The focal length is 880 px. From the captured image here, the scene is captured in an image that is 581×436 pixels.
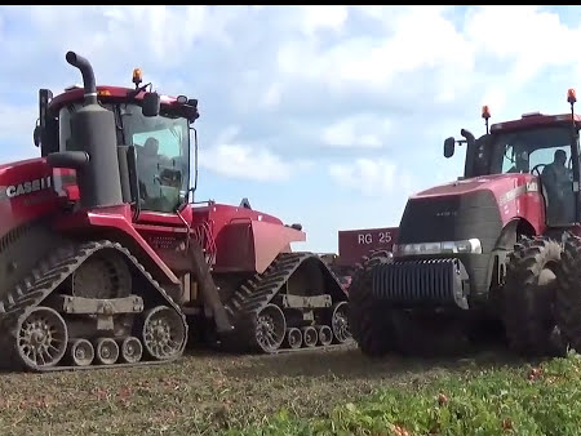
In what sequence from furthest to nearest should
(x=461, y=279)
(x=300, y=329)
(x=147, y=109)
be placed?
1. (x=300, y=329)
2. (x=147, y=109)
3. (x=461, y=279)

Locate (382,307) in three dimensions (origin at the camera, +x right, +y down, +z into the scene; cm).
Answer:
(94, 92, 897)

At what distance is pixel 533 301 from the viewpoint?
792cm

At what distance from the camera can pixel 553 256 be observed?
325 inches

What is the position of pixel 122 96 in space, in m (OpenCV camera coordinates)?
(-1.89, -1.37, 10.05)

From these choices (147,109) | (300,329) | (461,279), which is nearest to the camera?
(461,279)

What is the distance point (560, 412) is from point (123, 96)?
6.48 m

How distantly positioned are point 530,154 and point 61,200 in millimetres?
5137

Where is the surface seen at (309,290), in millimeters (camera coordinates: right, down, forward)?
(266, 1035, 12497)

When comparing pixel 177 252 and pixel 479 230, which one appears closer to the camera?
pixel 479 230

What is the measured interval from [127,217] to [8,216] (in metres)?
1.39

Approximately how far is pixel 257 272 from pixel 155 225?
1631mm

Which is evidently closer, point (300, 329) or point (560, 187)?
point (560, 187)

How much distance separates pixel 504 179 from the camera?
8.86m

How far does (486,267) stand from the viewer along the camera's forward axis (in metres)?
8.34

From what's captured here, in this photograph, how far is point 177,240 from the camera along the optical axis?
10.9m

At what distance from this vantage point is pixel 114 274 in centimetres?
965

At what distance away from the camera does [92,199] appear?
30.3 feet

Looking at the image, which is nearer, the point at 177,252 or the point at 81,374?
the point at 81,374

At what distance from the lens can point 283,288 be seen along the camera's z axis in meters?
11.8

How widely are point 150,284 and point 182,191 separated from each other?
54.4 inches

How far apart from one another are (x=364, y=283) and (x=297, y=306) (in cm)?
275

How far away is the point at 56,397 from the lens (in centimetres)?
691
